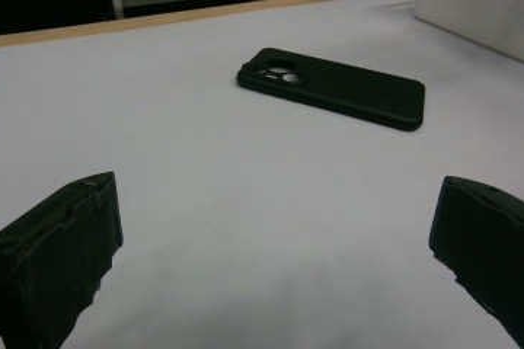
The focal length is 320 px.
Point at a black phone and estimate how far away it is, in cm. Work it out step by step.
Pixel: (334, 87)
Edge pixels: (244, 64), (422, 108)
Size in the image = √((422 - 244)² + (108 - 64)²) = 183 px
Actual size ≈ 16.1 cm
Distance = focal length · actual size / size in the image = 320 · 16.1 / 183 = 28.2 cm
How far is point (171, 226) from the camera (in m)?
0.181
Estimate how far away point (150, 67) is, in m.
0.315
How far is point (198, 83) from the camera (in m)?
0.296
